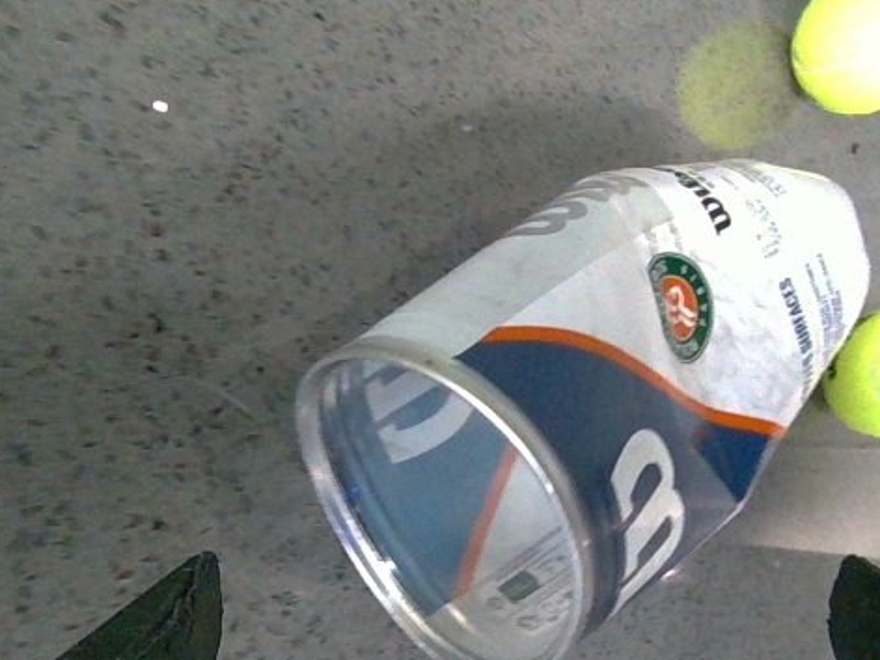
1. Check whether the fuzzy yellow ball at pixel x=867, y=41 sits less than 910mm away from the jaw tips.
yep
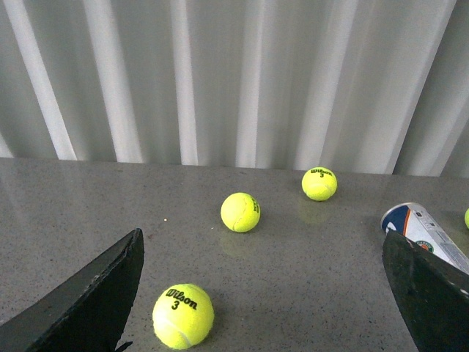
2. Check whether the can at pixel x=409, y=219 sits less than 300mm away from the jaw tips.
nope
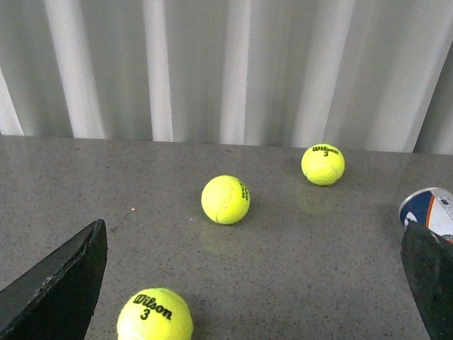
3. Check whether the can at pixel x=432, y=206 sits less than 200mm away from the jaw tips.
nope
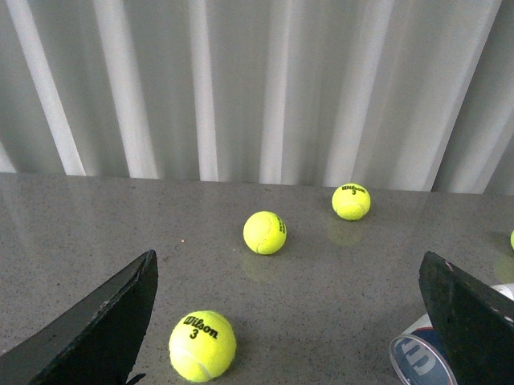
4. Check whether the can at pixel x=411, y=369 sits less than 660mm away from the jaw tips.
yep
